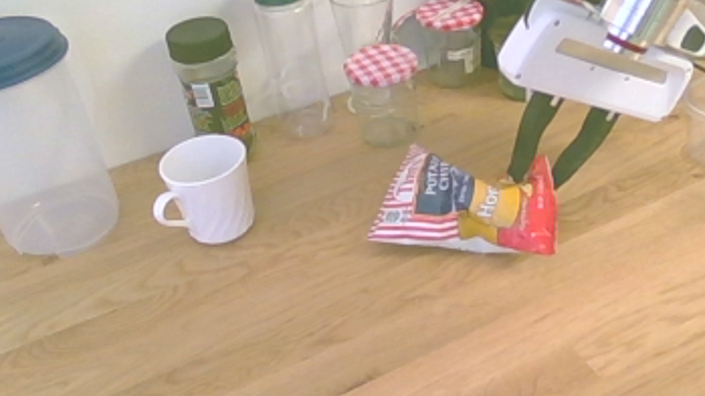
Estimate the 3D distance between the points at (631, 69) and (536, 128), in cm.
10.3
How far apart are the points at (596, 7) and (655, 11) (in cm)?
5.0
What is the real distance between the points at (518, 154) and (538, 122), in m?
0.044
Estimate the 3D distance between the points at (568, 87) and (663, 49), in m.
0.094
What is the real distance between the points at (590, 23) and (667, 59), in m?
0.098
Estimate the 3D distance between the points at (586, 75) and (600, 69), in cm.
1.5
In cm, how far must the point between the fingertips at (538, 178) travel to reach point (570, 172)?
3.3
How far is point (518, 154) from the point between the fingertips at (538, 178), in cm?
4.3
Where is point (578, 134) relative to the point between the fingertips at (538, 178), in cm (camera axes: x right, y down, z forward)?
4.0, -4.4, -0.4
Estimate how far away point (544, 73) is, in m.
0.700
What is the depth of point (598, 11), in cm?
69.1
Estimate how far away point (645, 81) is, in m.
0.752
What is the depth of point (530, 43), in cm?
67.7
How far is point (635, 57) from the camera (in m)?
0.734
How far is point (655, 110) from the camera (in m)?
0.778
